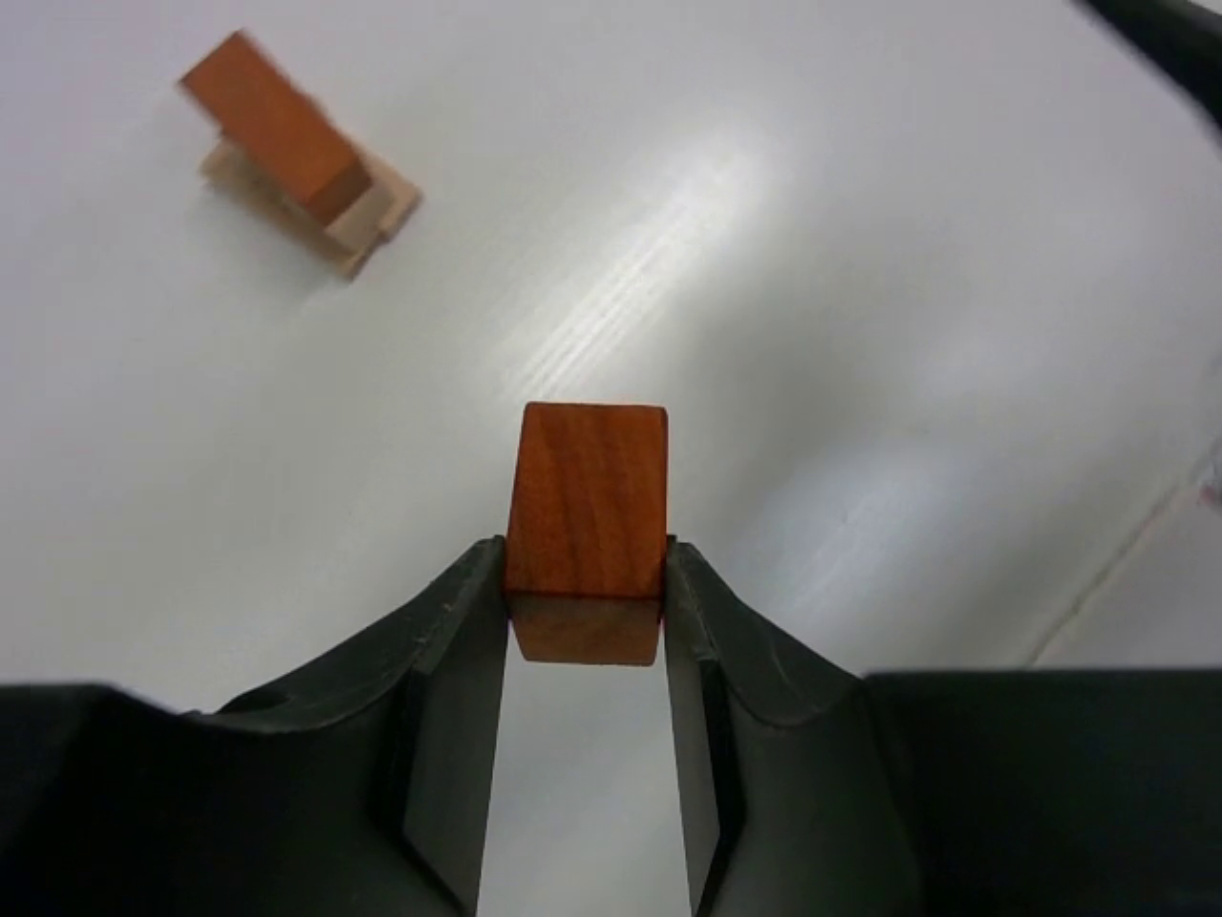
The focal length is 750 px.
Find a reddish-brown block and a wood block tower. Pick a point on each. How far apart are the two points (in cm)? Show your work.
Reddish-brown block: at (589, 501), depth ~ 13.6 cm
Wood block tower: at (296, 153), depth ~ 26.1 cm
Offset in the image plane ~ 15.7 cm
Depth offset = 26.1 - 13.6 = 12.5 cm
Straight-line distance = sqrt(offset in the image plane**2 + depth offset**2) = sqrt(15.7**2 + 12.5**2) = 20.1 cm
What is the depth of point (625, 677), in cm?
35.6
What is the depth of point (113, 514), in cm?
32.3
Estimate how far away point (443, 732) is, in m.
0.091
